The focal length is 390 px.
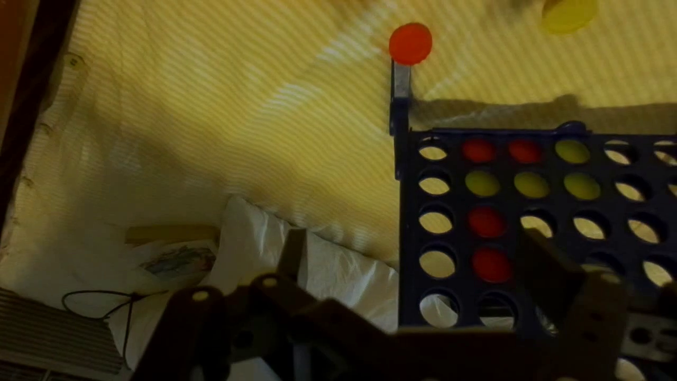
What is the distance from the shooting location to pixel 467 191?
282 millimetres

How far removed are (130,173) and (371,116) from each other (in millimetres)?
295

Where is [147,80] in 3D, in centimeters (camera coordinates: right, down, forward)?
(-17.0, -9.9, 34.1)

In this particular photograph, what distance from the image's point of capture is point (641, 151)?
0.29 m

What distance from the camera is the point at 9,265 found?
2.413ft

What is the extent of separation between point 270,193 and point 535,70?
0.31 metres

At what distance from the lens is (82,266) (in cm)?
70.8

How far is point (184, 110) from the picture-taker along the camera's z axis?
0.37 m

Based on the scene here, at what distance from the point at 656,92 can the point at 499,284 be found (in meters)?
0.21

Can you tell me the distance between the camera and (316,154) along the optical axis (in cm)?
40.5

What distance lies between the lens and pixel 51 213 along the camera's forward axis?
54.3 cm

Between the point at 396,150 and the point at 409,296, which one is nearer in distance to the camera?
the point at 409,296

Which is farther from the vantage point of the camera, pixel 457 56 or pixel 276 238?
pixel 276 238

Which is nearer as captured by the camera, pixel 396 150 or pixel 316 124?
pixel 396 150

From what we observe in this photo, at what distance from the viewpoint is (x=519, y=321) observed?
234 mm

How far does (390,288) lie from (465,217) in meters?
0.35

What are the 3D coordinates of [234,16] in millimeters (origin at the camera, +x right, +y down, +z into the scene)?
(-77, -128, 281)

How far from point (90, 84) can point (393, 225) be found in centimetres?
36.5

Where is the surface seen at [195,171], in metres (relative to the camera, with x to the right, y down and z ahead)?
(-0.167, -0.025, 0.444)

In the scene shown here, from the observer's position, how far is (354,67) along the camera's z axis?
0.31 metres

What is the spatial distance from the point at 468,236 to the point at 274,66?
201mm

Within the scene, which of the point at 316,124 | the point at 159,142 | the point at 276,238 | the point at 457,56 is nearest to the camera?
the point at 457,56

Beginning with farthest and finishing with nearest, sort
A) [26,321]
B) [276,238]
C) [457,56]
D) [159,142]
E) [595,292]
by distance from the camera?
[26,321], [276,238], [159,142], [457,56], [595,292]
